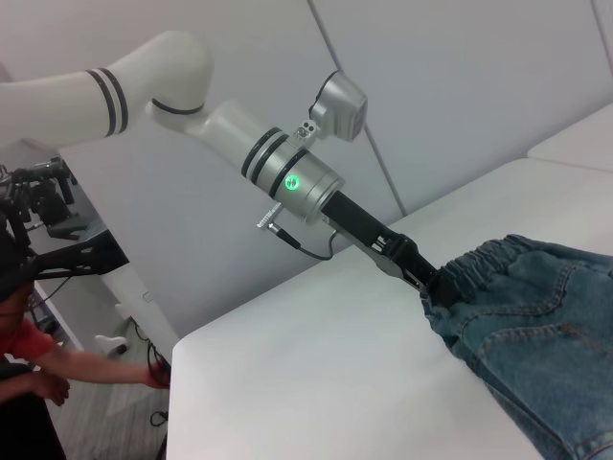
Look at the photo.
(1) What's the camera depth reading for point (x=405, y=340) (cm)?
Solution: 57.0
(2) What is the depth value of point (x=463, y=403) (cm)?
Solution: 45.0
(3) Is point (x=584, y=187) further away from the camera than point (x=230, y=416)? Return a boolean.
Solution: True
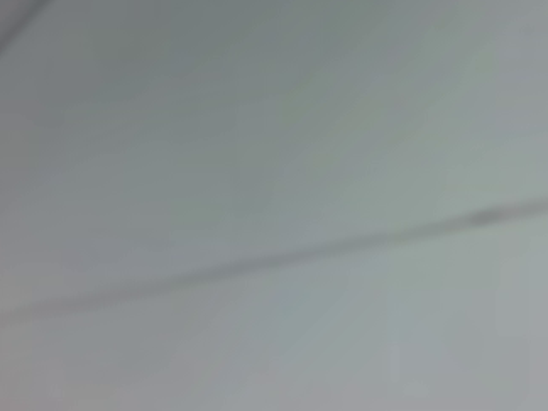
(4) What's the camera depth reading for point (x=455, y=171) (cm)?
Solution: 44.4
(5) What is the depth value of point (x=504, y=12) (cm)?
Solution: 53.0
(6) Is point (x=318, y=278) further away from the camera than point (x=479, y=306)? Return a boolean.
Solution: True
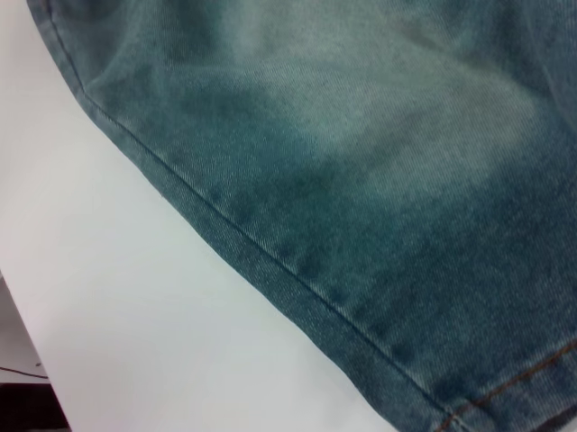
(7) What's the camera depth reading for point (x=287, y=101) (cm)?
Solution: 26.6
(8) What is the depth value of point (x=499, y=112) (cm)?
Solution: 21.6
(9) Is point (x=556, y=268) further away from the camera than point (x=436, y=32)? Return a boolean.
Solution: False
